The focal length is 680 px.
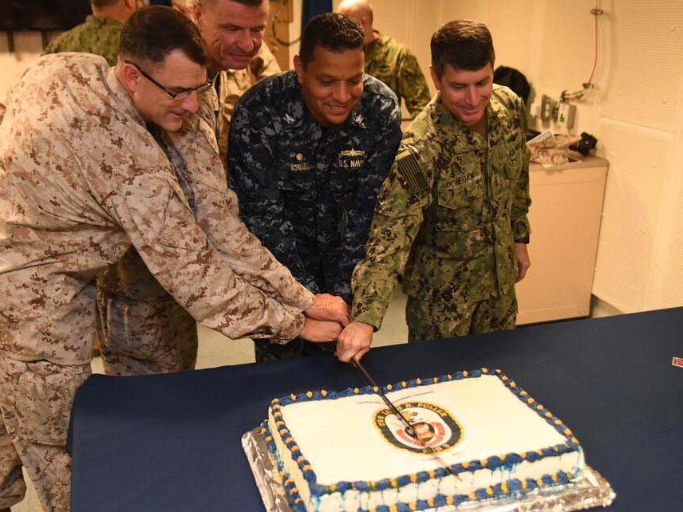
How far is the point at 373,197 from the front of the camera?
217 centimetres

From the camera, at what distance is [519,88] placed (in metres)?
4.22

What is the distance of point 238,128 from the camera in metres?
2.07

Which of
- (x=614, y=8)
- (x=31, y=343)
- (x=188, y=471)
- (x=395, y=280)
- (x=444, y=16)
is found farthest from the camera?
(x=444, y=16)

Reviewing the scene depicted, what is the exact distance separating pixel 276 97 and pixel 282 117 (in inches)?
2.6

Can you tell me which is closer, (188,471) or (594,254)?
(188,471)

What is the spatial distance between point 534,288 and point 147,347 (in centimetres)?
234

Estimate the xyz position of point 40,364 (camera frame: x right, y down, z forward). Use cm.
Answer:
(-76, 27, 168)

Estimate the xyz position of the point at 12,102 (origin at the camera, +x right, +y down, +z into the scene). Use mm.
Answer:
(-808, -377, 1642)

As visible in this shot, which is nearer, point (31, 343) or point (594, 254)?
point (31, 343)

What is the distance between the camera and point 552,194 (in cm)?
360

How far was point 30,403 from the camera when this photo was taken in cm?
170

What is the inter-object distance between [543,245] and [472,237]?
5.50ft

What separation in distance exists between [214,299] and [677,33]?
2.62 m

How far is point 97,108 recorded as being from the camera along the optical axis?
1549 millimetres

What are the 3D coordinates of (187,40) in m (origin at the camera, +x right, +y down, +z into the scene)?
(-0.35, -0.48, 1.52)

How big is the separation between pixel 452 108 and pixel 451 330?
71 cm

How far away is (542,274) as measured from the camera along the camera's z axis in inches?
147

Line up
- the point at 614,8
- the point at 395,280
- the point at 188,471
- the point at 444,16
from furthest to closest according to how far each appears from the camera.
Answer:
the point at 444,16, the point at 614,8, the point at 395,280, the point at 188,471

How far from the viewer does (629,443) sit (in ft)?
4.86

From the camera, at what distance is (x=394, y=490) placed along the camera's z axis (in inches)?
47.7

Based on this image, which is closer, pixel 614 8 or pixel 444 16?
pixel 614 8

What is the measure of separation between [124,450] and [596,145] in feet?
10.3
